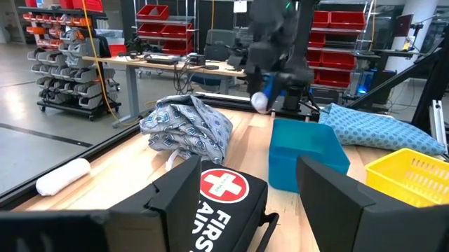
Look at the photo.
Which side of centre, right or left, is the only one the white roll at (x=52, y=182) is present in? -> left
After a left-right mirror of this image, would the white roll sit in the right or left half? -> right
